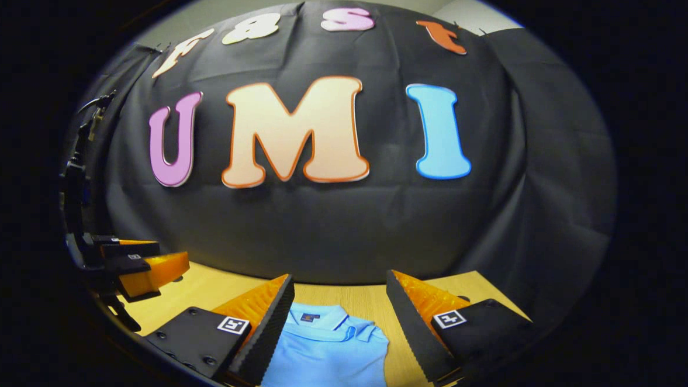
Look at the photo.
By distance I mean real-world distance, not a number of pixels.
Operator: How far are the spot at (x=483, y=173) and the spot at (x=210, y=185) from each other?
Robot: about 76.9 centimeters
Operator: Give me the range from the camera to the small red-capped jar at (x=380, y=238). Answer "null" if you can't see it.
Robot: null
Operator: Can you see a yellow table? (yes/no)
Robot: yes
Operator: What's the distance from my viewpoint to the spot at (x=334, y=135)?
Robot: about 40.1 centimeters
